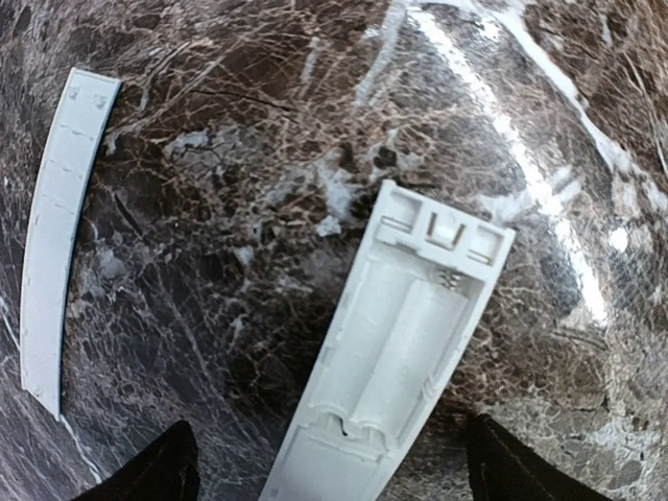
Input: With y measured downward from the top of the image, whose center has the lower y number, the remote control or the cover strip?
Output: the cover strip
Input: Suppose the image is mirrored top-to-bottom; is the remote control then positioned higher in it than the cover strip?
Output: yes
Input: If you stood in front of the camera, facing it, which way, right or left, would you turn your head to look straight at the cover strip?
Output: right
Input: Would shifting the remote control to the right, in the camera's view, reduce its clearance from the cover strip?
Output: no
